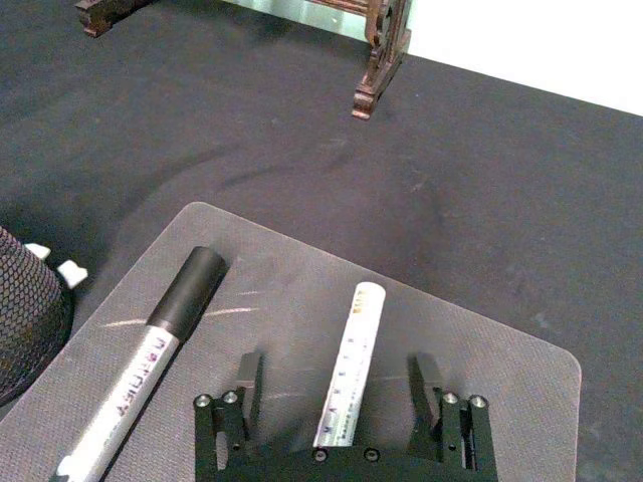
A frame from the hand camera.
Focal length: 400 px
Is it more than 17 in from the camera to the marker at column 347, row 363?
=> no
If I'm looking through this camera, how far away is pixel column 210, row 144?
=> 10.6 in
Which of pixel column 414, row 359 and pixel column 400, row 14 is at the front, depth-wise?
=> pixel column 414, row 359
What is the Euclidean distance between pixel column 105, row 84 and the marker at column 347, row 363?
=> 11.0 in
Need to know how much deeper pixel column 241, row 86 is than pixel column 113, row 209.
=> 2.8 in
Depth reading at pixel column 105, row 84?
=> 11.9 in
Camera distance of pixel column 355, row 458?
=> 4.1 in
